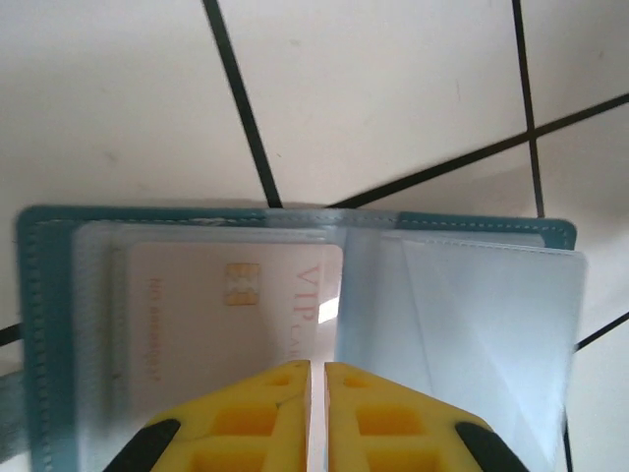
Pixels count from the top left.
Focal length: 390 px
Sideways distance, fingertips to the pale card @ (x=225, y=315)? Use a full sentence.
Measured left/right from the fingertips, the pale card @ (x=225, y=315) sits 2.4 cm to the left.
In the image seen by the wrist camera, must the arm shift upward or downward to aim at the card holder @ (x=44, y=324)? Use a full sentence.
As shown by the wrist cam, the gripper reaches the card holder @ (x=44, y=324) in aim by moving up.
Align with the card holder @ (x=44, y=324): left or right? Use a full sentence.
In the photo, the card holder @ (x=44, y=324) is found to the left of the gripper.
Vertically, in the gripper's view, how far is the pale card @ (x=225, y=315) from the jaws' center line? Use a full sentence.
The gripper's vertical error to the pale card @ (x=225, y=315), expressed in its own frame, is 1.0 cm up.
